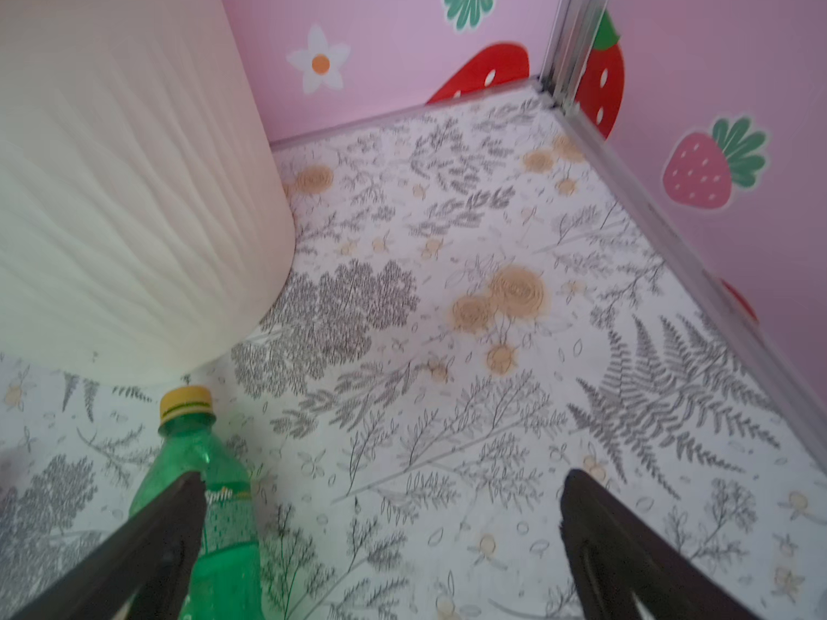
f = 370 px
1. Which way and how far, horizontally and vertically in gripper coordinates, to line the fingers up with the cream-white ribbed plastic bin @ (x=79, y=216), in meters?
The in-plane displacement from the gripper axis to the cream-white ribbed plastic bin @ (x=79, y=216) amounts to 0.125 meters to the left and 0.043 meters up.
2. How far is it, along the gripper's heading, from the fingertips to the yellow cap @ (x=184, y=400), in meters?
The yellow cap @ (x=184, y=400): 0.113 meters.
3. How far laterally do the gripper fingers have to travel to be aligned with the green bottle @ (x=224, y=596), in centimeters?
It comes to 7.4 centimeters to the left.
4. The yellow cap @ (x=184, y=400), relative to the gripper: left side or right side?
Pretty sure it's left.
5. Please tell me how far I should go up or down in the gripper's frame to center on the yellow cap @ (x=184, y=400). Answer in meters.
The gripper's vertical error to the yellow cap @ (x=184, y=400), expressed in its own frame, is 0.076 meters down.
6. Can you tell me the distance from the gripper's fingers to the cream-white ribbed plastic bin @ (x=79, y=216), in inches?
About 6.2 inches from the cream-white ribbed plastic bin @ (x=79, y=216).
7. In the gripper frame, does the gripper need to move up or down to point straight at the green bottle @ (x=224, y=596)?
In the tool frame, pointing straight at the green bottle @ (x=224, y=596) requires the gripper to move down.
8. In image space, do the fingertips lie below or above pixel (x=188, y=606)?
In the image, the fingertips are above pixel (x=188, y=606).
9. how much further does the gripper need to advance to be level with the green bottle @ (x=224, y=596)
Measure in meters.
0.032 meters from the fingertips.
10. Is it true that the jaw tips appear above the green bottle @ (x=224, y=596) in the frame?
Yes.
